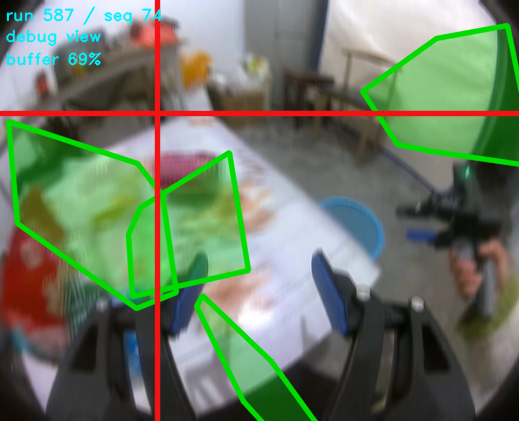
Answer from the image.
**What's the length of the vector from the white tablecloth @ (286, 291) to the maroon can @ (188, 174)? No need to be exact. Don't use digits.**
One hundred eighty-seven millimetres.

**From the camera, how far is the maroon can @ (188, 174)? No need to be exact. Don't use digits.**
Two hundred forty-nine millimetres.

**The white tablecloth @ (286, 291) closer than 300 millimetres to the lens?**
Yes.

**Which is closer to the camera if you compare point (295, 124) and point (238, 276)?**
Point (238, 276).

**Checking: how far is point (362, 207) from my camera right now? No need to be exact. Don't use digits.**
Six hundred forty-one millimetres.

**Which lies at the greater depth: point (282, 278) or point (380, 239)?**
Point (380, 239).

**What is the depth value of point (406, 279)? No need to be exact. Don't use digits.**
Six hundred forty-five millimetres.

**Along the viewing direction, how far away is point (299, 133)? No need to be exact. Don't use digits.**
One thousand four hundred forty-four millimetres.

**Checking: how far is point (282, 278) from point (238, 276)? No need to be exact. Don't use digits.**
Forty-eight millimetres.

